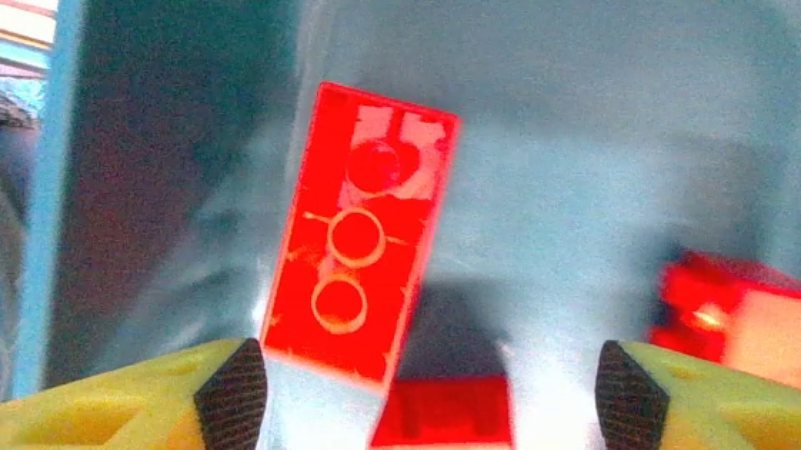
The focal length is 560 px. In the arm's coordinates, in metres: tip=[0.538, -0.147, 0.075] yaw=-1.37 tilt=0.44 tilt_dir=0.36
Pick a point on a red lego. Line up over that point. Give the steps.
Red lego: pixel (359, 230)
Where the gripper would land: (446, 290)
Offset right in the image ≈ -0.018 m
Offset up in the image ≈ 0.019 m
Image right, in the arm's axes = (cos(yaw), sin(yaw)) = (cos(-1.37), sin(-1.37)) = (0.199, -0.980)
Image up, in the arm's axes = (-sin(yaw), cos(yaw)) = (0.980, 0.199)
Move = offset right * image right + offset up * image up = -0.018 * (0.199, -0.980) + 0.019 * (0.980, 0.199) = (0.015, 0.021) m
Target = tip + move = (0.538, -0.147) + (0.015, 0.021) = (0.553, -0.126) m
Distance to move = sqrt(0.015^2 + 0.021^2) = 0.026 m
Lined up before the move (within 0.02 m)? 0.026 >= 0.02, so no
